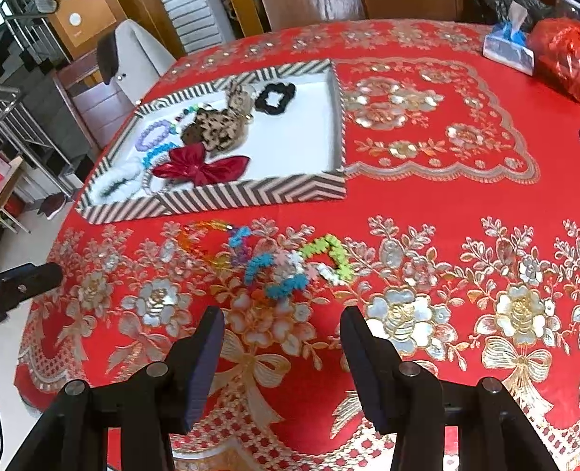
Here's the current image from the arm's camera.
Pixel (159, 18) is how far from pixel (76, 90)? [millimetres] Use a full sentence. A string stretched from pixel (76, 90) to pixel (159, 18) would measure 449 millimetres.
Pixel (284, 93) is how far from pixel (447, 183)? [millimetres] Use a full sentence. A string stretched from pixel (447, 183) to pixel (284, 93) would measure 236 millimetres.
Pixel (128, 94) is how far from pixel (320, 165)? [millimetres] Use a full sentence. A string stretched from pixel (320, 165) to pixel (128, 94) would measure 925 millimetres.
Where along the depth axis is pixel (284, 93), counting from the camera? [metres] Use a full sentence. Pixel (284, 93) sits 0.352 metres from the camera.
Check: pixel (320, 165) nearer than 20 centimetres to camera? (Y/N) N
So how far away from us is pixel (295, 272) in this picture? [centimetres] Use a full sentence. Measured from the camera, pixel (295, 272) is 22.7 centimetres away.
